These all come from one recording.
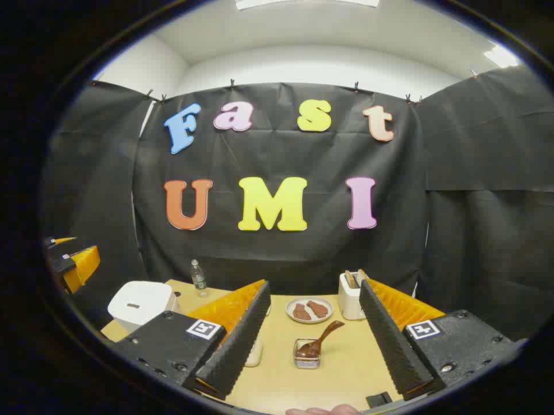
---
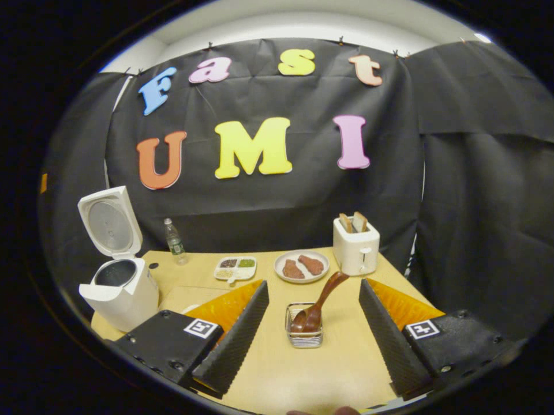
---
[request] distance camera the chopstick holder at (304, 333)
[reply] Close to 28.3 centimeters.
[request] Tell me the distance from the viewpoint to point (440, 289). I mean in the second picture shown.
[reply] I'd estimate 60.9 centimeters.
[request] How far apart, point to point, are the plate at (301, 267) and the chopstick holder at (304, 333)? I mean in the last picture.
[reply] Straight line: 36.3 centimeters.
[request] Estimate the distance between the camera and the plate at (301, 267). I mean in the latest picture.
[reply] That's 64.1 centimeters.
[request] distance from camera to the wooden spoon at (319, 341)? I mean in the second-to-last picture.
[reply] Roughly 36.3 centimeters from the viewpoint.
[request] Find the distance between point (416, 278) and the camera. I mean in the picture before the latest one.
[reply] That's 85.0 centimeters.
